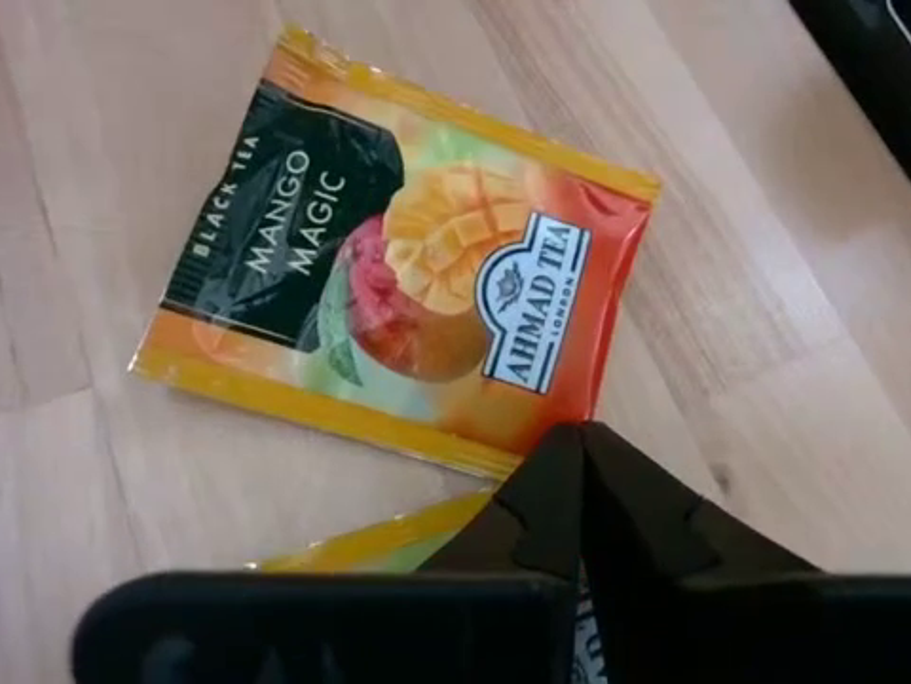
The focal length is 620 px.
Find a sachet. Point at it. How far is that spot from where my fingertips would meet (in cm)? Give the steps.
Where the fingertips would meet: at (579, 455), depth ≈ 11.0 cm
Sachet: at (407, 282), depth ≈ 11.0 cm
Forward = object depth − fingertip depth = 11.0 − 11.0 = 0.0 cm
Right of the fingertips ≈ -3.1 cm
Down from the fingertips ≈ -3.1 cm
Straight-line distance = √(forward² + right² + down²) = √(0.0² + (-3.1)² + (-3.1)²) = 4.4 cm
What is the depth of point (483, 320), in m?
0.111
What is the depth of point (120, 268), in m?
0.105
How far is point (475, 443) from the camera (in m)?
0.105
